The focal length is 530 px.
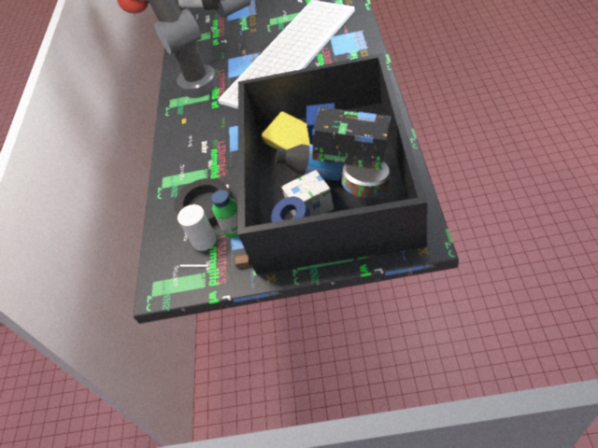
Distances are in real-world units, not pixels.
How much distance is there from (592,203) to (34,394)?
2.04 m

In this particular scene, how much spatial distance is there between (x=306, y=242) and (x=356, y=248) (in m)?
0.09

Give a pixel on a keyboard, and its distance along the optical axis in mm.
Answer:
(294, 44), 1327 mm

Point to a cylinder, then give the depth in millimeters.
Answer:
(197, 227), 945 millimeters

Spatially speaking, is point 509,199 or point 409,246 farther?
point 509,199

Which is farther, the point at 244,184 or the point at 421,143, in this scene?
the point at 421,143

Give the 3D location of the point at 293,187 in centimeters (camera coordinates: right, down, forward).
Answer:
(-0.9, -6.7, 96.6)

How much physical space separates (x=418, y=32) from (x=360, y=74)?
1.78 meters

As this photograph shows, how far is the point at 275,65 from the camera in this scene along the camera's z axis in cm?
128.6

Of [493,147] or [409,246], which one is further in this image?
[493,147]

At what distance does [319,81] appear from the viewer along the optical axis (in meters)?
1.10

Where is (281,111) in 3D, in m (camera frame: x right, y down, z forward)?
(-0.037, -0.243, 1.154)

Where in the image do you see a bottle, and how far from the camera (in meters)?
(306, 162), 0.979 meters

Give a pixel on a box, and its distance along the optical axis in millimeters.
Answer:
(350, 137), 901 millimeters

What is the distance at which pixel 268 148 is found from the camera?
3.712ft

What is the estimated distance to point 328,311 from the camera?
1.81m

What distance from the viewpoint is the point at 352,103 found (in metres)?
1.15

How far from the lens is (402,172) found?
987 millimetres

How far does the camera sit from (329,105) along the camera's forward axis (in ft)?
3.38

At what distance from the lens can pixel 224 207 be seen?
0.94 m

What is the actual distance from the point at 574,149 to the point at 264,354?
1394 mm
